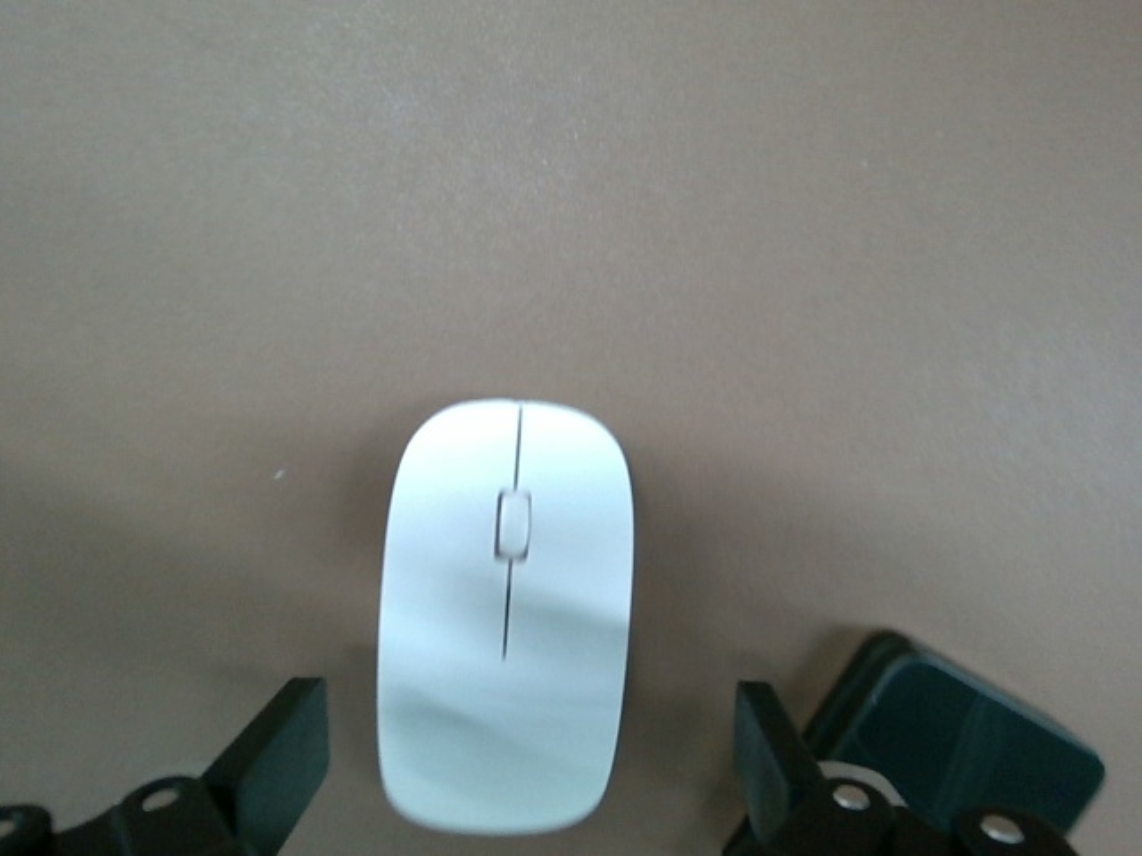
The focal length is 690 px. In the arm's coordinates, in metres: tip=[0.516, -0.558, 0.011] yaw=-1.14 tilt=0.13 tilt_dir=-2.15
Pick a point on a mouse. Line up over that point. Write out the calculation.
Mouse: pixel (509, 633)
Going straight down, the gripper lands at: (533, 690)
Gap right in the picture ≈ -0.004 m
Gap up in the picture ≈ 0.015 m
Picture right, in the arm's axes = (cos(yaw), sin(yaw)) = (cos(-1.14), sin(-1.14)) = (0.418, -0.909)
Picture up, in the arm's axes = (-sin(yaw), cos(yaw)) = (0.909, 0.418)
Move = gap right × picture right + gap up × picture up = -0.004 × (0.418, -0.909) + 0.015 × (0.909, 0.418) = (0.012, 0.010) m
New position = tip + move = (0.516, -0.558) + (0.012, 0.010) = (0.528, -0.548) m
Length of the move = √(0.012² + 0.010²) = 0.016 m
Already lined up (within 0.02 m)? 0.016 < 0.02, so yes
